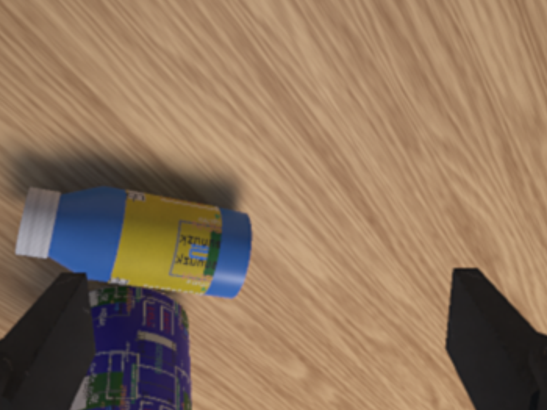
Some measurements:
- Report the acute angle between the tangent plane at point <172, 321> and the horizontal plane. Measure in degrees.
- Around 90 degrees
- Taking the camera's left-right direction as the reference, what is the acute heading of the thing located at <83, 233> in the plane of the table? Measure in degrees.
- Around 21 degrees
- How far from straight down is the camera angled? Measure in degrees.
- Around 42 degrees
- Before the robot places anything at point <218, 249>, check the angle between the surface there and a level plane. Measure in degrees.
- Around 47 degrees
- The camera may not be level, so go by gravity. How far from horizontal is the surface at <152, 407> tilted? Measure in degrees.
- Around 90 degrees
